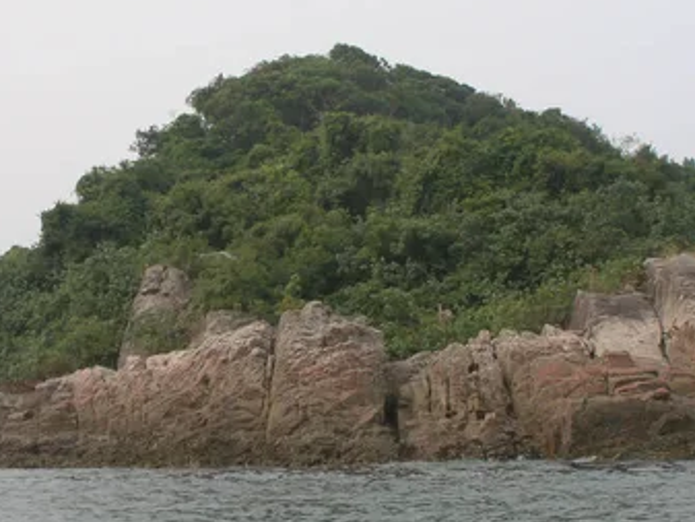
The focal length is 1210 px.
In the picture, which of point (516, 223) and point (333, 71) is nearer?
point (516, 223)

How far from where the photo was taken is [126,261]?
3896cm

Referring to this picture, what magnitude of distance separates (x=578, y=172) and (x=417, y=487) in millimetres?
20826

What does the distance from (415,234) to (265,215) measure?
6.16 meters

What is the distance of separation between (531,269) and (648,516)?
59.9ft

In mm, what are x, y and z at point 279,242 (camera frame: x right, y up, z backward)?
(-2042, 557, -36105)

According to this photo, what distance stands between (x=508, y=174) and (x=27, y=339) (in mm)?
16512

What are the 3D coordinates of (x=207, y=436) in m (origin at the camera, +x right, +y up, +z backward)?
(-2.79, -3.49, -23.93)

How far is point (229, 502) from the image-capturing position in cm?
1828

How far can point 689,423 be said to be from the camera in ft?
71.9

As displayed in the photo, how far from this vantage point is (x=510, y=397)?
23703 millimetres

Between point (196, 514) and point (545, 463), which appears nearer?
point (196, 514)

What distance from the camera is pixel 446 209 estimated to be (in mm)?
37282

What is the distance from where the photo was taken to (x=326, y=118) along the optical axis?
4524cm

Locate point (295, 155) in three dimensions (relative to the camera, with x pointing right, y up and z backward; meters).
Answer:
(-1.90, 3.86, -44.28)

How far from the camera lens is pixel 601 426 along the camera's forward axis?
72.7 ft

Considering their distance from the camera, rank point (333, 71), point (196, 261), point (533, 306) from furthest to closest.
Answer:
point (333, 71) → point (196, 261) → point (533, 306)

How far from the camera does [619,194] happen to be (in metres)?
35.7

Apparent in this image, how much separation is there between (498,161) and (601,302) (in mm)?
13507

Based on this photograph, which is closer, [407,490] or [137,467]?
[407,490]

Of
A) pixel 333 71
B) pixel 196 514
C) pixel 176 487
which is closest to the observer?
pixel 196 514

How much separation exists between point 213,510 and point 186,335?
13496 mm

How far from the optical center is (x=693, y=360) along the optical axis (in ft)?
78.5
